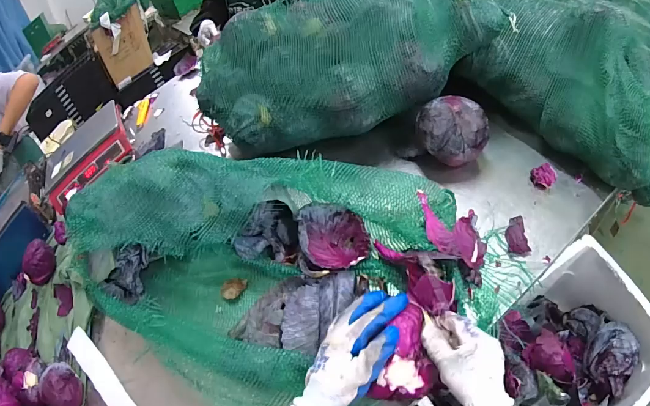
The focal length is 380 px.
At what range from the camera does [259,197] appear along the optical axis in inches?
23.01

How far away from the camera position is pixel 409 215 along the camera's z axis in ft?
1.917

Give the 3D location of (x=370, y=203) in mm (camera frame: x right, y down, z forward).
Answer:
(71, 1, 595)

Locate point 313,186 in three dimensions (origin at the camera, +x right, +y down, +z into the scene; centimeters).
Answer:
(-1.9, -2.6, 59.4)

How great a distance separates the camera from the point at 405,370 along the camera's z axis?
0.373 m

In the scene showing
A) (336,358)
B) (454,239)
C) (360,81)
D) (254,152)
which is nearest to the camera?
(336,358)

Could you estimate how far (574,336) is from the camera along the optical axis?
72.6 cm

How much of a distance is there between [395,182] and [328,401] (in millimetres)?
362

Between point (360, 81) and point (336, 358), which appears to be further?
point (360, 81)

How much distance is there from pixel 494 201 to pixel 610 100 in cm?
30.2

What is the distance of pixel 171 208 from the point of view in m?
0.613

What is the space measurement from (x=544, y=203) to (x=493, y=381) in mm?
410

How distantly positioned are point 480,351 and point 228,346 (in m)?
0.346

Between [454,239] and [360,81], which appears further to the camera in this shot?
[360,81]

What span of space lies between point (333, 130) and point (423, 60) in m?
0.213

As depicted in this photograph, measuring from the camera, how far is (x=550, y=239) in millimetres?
555

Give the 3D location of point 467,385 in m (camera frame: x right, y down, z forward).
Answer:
(0.140, 0.184, 0.325)

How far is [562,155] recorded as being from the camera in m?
0.672

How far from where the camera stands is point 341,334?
392 mm

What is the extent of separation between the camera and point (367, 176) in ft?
1.960

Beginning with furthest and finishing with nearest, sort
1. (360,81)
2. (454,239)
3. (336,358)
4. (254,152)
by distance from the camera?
1. (254,152)
2. (360,81)
3. (454,239)
4. (336,358)

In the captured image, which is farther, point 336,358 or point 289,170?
point 289,170

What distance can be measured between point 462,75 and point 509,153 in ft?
0.678
